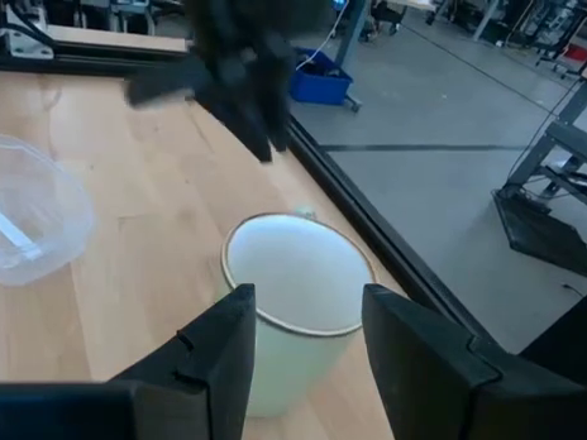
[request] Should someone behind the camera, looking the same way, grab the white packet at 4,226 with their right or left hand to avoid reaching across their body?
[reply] left
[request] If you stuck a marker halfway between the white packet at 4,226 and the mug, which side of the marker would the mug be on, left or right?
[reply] right
